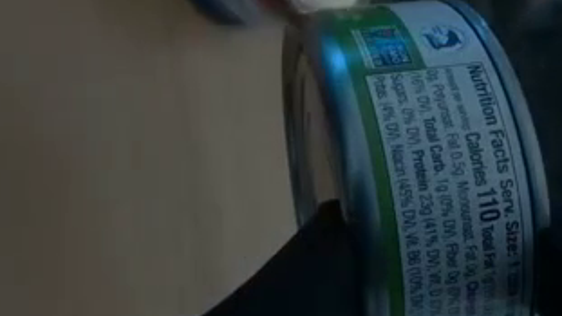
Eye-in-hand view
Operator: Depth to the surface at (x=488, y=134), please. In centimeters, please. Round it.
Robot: 9 cm
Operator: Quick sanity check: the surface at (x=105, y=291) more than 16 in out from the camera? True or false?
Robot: False
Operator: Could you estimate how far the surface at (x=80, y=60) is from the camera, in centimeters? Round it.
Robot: 18 cm
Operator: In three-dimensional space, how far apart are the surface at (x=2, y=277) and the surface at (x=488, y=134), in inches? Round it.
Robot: 5 in
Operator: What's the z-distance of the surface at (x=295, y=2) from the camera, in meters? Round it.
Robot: 0.20 m
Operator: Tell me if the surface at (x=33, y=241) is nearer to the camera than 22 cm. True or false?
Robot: True
